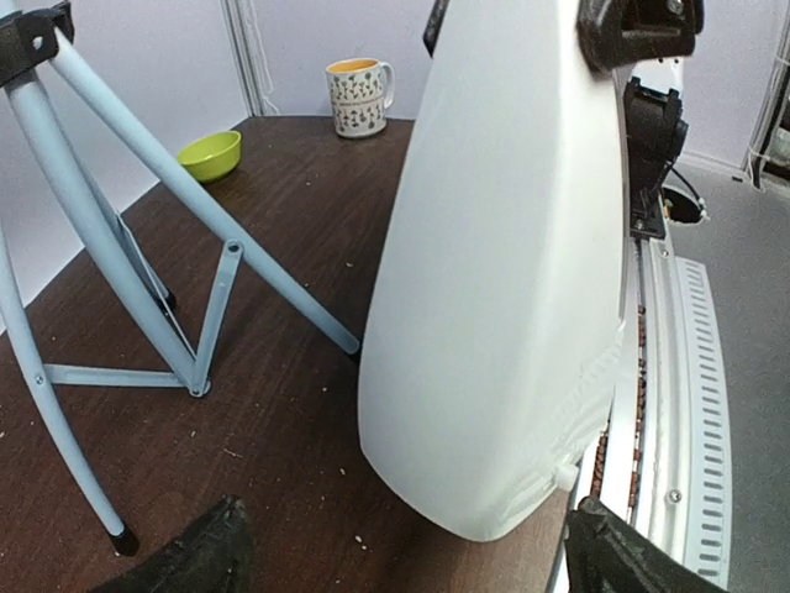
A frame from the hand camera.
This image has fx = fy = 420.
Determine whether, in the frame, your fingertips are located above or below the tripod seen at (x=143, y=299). Below.
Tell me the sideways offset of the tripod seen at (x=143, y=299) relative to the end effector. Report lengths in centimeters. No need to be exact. Left: 17 cm.
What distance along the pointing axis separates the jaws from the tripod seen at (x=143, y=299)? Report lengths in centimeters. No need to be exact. 15 cm.
